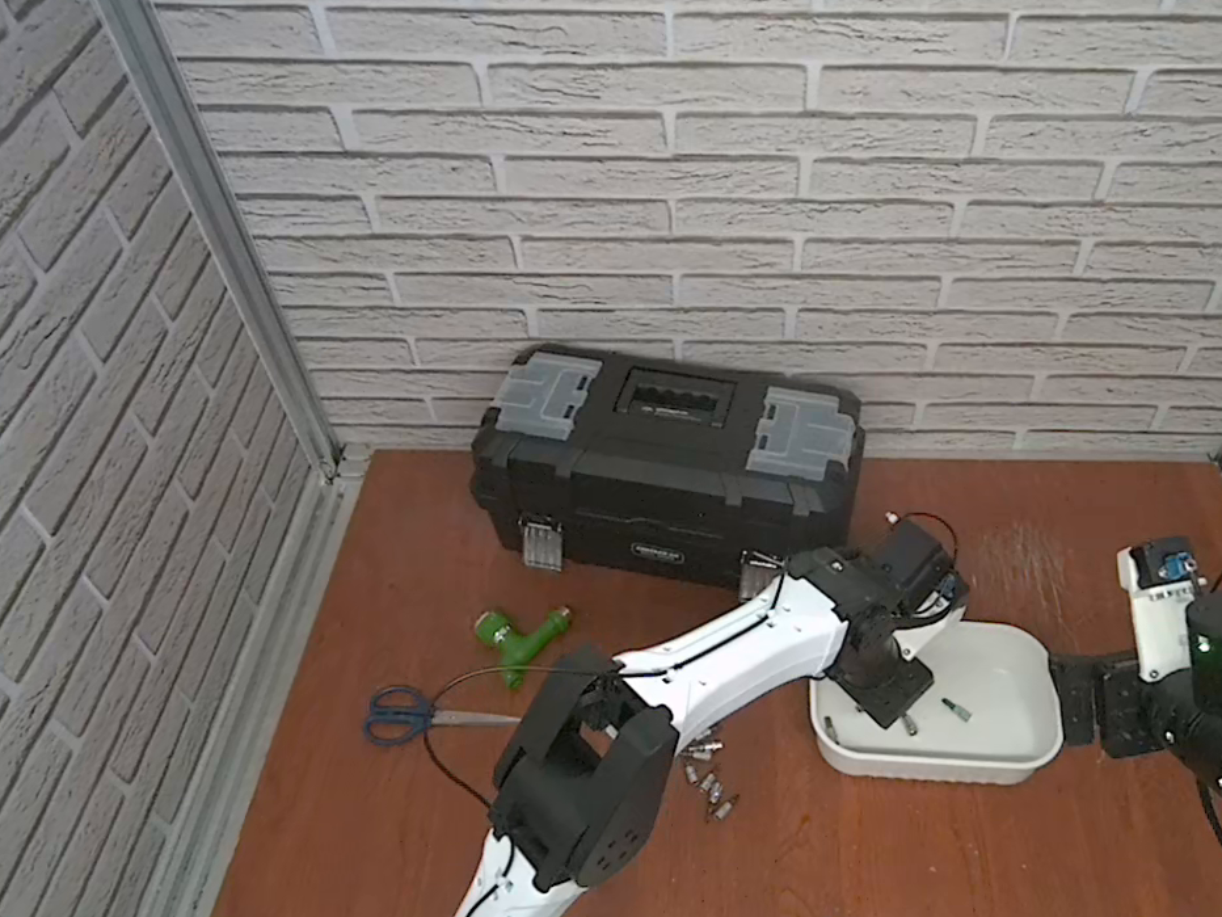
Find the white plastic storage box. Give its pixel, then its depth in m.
(991, 713), 0.984 m
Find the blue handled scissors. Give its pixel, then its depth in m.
(396, 714), 0.987 m
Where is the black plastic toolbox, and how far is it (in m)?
(591, 462), 0.982 m
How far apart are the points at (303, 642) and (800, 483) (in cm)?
58.0
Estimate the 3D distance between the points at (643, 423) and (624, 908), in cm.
48.8
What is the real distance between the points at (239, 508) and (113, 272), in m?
0.305
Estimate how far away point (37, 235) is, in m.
0.741
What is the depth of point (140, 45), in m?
0.845
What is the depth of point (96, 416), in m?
0.811
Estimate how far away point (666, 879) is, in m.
0.884
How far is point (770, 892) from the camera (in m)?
0.876
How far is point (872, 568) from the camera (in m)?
0.771
